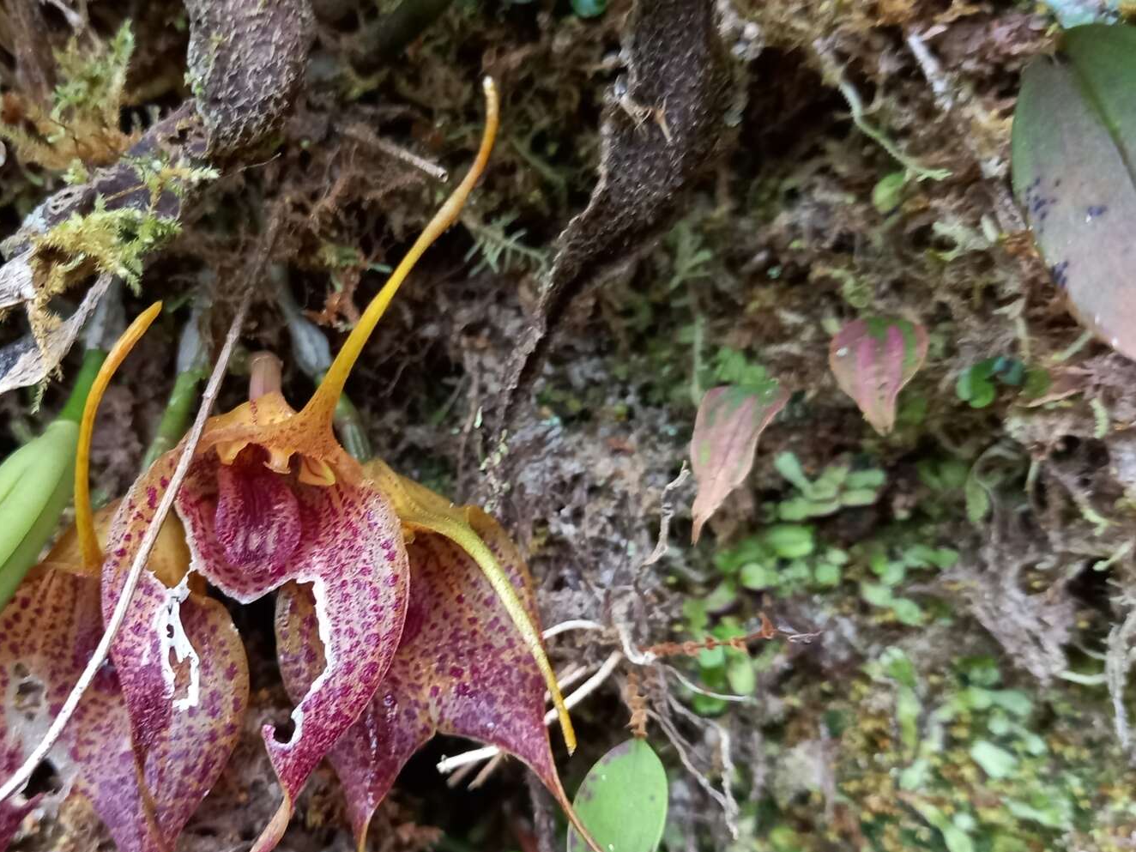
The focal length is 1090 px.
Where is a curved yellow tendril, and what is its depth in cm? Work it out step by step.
Position in the image: (407, 262)
Edge pixels: (312, 413), (498, 97)
Span in the image = √((498 - 312)² + (413 - 97)²) = 367 px
Physical span ≈ 3.4 cm
Depth = focal length · physical span / span in the image = 1090 · 3.4 / 367 = 10.1 cm
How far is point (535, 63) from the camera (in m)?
0.133
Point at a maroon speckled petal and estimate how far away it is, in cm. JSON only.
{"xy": [340, 598], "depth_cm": 11.3}
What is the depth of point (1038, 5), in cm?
11.2
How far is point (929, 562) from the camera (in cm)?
14.0
